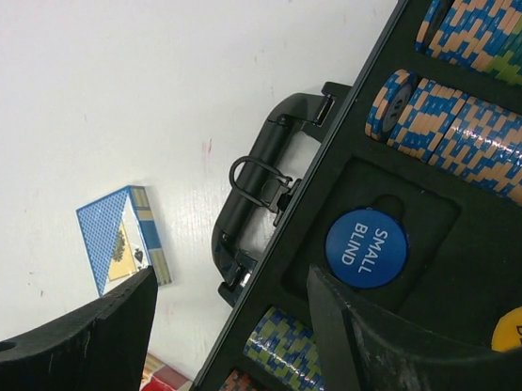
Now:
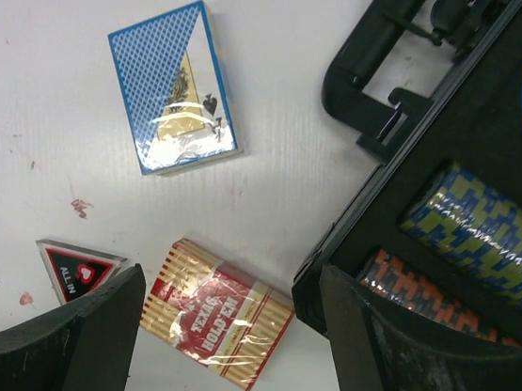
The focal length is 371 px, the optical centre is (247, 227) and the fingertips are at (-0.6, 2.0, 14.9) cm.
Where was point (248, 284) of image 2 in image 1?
[175, 387]
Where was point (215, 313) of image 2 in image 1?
out of view
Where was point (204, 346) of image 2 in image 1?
out of view
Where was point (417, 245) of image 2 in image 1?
[258, 367]
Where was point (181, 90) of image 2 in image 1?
[121, 246]
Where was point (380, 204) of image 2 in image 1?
[232, 336]
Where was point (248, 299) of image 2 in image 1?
out of view
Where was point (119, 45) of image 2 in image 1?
[83, 217]
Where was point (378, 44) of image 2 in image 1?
[236, 213]
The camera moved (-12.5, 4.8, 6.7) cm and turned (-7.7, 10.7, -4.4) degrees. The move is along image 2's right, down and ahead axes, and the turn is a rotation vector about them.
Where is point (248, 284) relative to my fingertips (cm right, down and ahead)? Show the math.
Match in image 1: (175, 387)
Lens distortion: small
Without the rotation = (175, 387) rotated by (7.7, -10.7, 4.4) degrees = (94, 329)
Shift in x = 94 − 248 = -154 px
Pixels from centre = 94 − 247 = -153 px
Depth = (focal length × move right − pixels from centre × move ahead) ÷ shift = (371 × (-12.5) − (-153) × 6.7) ÷ (-154) = (-4637.5 − (-1025.1)) ÷ (-154) = -3612.4 ÷ (-154) = 23.5 cm
Right of the camera = (x − centre x) × depth ÷ focal length = (248 − 247) × 23.5 ÷ 371 = 0.1 cm
Down from the camera = (y − centre y) × depth ÷ focal length = (284 − 227) × 23.5 ÷ 371 = 3.6 cm
Offset = (right, down, depth) − fingertips = (0.1, 3.6, 23.5) − (-0.6, 2.0, 14.9) = (0.7, 1.6, 8.6) cm
Would closing now pinch that exact spot? no
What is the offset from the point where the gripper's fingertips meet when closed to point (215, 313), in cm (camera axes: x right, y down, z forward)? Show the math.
Match in image 1: out of view, so can't triangulate
Depth ≈ 23.9 cm
Right of the camera = (x − centre x) × depth ÷ focal length = (215 − 247) × 23.9 ÷ 371 = -2.1 cm
Down from the camera = (y − centre y) × depth ÷ focal length = (313 − 227) × 23.9 ÷ 371 = 5.5 cm
Offset = (right, down, depth) − fingertips = (-2.1, 5.5, 23.9) − (-0.6, 2.0, 14.9) = (-1.5, 3.5, 9.0) cm
Would closing now pinch that exact spot? no
